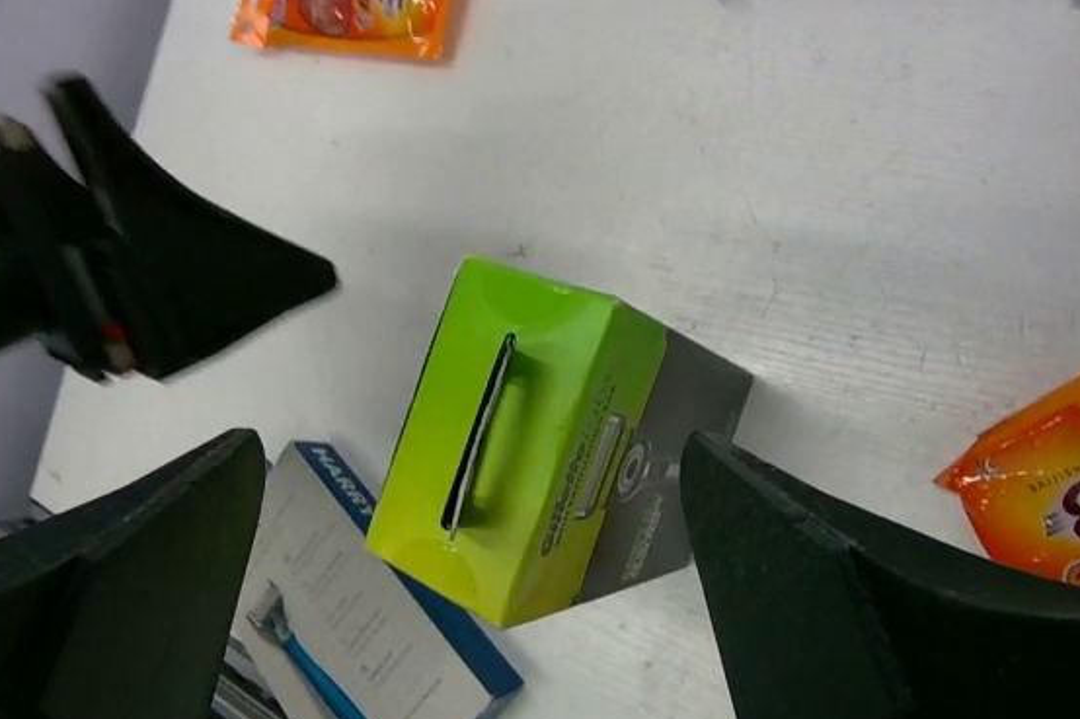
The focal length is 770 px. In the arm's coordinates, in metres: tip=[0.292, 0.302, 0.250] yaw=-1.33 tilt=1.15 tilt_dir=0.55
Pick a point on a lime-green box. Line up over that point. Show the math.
Lime-green box: at (529, 497)
Where the gripper would land: (759, 464)
Gap right in the image ≈ -0.020 m
Gap up in the image ≈ -0.014 m
Image right, in the arm's axes = (cos(yaw), sin(yaw)) = (cos(-1.33), sin(-1.33)) = (0.238, -0.971)
Image up, in the arm's axes = (-sin(yaw), cos(yaw)) = (0.971, 0.238)
Move = gap right × image right + gap up × image up = -0.020 × (0.238, -0.971) + (-0.014) × (0.971, 0.238) = (-0.018, 0.016) m
New position = tip + move = (0.292, 0.302) + (-0.018, 0.016) = (0.274, 0.318) m
Distance to move = √((-0.018)² + 0.016²) = 0.024 m
Lined up to begin with (within 0.02 m)? 0.024 ≥ 0.02, so no
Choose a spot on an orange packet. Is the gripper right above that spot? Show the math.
Orange packet: at (373, 4)
Where the gripper would land: (759, 464)
Gap right in the image ≈ -0.214 m
Gap up in the image ≈ 0.293 m
Image right, in the arm's axes = (cos(yaw), sin(yaw)) = (cos(-1.33), sin(-1.33)) = (0.238, -0.971)
Image up, in the arm's axes = (-sin(yaw), cos(yaw)) = (0.971, 0.238)
Move = gap right × image right + gap up × image up = -0.214 × (0.238, -0.971) + 0.293 × (0.971, 0.238) = (0.234, 0.278) m
New position = tip + move = (0.292, 0.302) + (0.234, 0.278) = (0.526, 0.580) m
Distance to move = √(0.234² + 0.278²) = 0.363 m
Lined up (within 0.02 m)? 0.363 ≥ 0.02, so no
